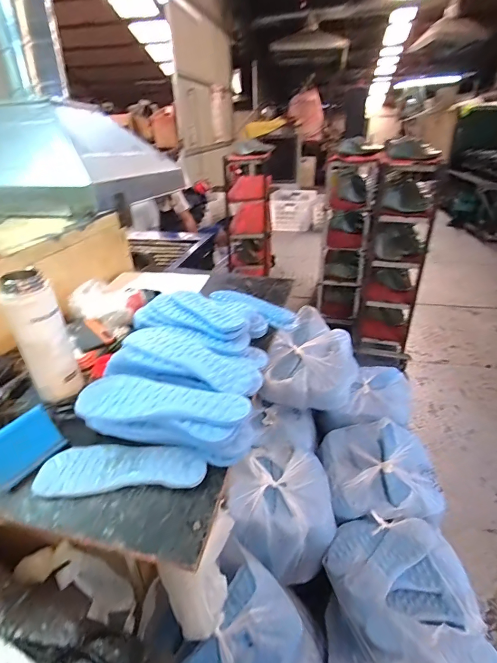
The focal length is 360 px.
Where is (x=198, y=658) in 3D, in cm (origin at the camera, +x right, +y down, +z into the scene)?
(-9.3, 60.5, 66.0)

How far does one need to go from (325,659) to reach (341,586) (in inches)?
7.79

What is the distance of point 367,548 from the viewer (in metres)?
0.83

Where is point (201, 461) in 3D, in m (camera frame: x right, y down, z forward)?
(-0.069, 0.190, 0.522)

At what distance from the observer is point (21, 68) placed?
1.22 metres

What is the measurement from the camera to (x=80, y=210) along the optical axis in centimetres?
106.1

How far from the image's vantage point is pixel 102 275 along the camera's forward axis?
108.7cm

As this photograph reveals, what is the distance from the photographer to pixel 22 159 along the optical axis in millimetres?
1343

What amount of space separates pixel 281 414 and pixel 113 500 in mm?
715

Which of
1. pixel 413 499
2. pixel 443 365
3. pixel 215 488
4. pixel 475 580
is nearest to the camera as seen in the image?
pixel 215 488

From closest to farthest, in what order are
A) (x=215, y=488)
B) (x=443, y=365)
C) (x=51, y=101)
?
(x=215, y=488) < (x=51, y=101) < (x=443, y=365)

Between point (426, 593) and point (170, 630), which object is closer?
point (170, 630)

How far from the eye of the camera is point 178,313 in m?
0.77

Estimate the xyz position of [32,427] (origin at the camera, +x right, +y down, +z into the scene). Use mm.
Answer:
(-329, 146, 541)

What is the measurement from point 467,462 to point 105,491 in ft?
4.91

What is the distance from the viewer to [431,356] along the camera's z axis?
6.743ft

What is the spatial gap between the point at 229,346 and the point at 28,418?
1.140 feet

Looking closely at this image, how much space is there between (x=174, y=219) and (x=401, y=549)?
2.46 meters

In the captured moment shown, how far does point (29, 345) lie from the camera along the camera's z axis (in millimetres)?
573

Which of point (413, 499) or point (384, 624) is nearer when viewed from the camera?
point (384, 624)

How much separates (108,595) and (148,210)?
2.33 metres

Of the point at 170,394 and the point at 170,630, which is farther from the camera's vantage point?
the point at 170,630

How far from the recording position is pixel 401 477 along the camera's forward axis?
3.132ft
